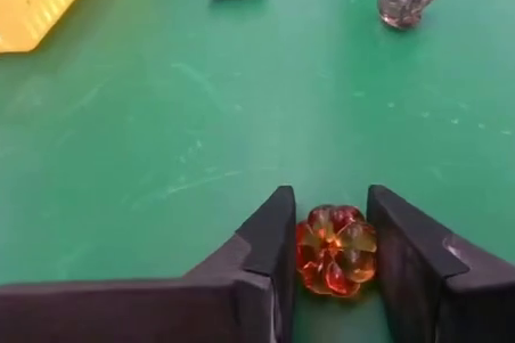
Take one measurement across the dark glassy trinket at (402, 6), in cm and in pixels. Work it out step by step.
True span ≈ 2.0 cm
Edges: (378, 6), (426, 6)
Span in the image = 426 - 378 = 48 px
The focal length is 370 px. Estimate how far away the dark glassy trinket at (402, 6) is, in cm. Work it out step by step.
Depth = focal length · true span / span in the image = 370 · 2.0 / 48 = 15.4 cm
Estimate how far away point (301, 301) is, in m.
0.094
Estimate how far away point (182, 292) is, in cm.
3.5
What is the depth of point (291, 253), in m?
0.081
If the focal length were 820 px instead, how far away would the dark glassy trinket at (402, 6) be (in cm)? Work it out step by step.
Depth = focal length · true span / span in the image = 820 · 2.0 / 48 = 34.2 cm
